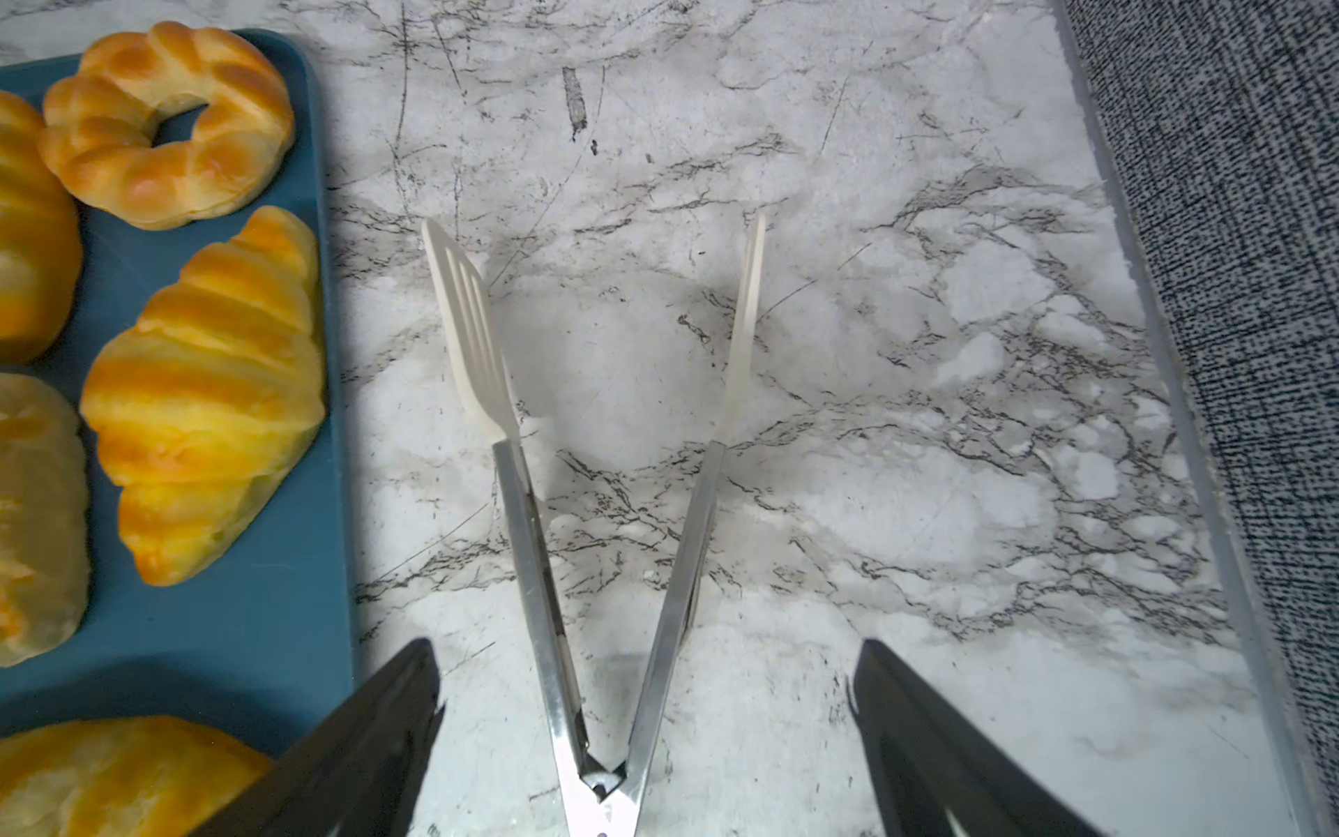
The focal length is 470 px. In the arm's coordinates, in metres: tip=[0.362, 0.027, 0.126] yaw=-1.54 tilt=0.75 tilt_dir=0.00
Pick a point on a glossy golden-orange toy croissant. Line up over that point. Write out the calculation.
Glossy golden-orange toy croissant: at (202, 405)
Going straight down, the gripper lands at: (639, 604)
Gap right in the image ≈ -0.156 m
Gap up in the image ≈ 0.069 m
Image right, in the arm's axes = (cos(yaw), sin(yaw)) = (cos(-1.54), sin(-1.54)) = (0.031, -1.000)
Image up, in the arm's axes = (-sin(yaw), cos(yaw)) = (1.000, 0.031)
Move = gap right × image right + gap up × image up = -0.156 × (0.031, -1.000) + 0.069 × (1.000, 0.031) = (0.064, 0.158) m
Target = tip + move = (0.362, 0.027) + (0.064, 0.158) = (0.426, 0.185) m
Length of the move = √(0.064² + 0.158²) = 0.170 m
Already lined up (within 0.02 m)? 0.170 ≥ 0.02, so no
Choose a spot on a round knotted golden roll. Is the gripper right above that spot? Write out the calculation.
Round knotted golden roll: at (174, 68)
Going straight down, the gripper lands at: (639, 604)
Gap right in the image ≈ -0.226 m
Gap up in the image ≈ 0.234 m
Image right, in the arm's axes = (cos(yaw), sin(yaw)) = (cos(-1.54), sin(-1.54)) = (0.031, -1.000)
Image up, in the arm's axes = (-sin(yaw), cos(yaw)) = (1.000, 0.031)
Move = gap right × image right + gap up × image up = -0.226 × (0.031, -1.000) + 0.234 × (1.000, 0.031) = (0.227, 0.233) m
Target = tip + move = (0.362, 0.027) + (0.227, 0.233) = (0.589, 0.260) m
Length of the move = √(0.227² + 0.233²) = 0.325 m
Lined up (within 0.02 m)? 0.325 ≥ 0.02, so no
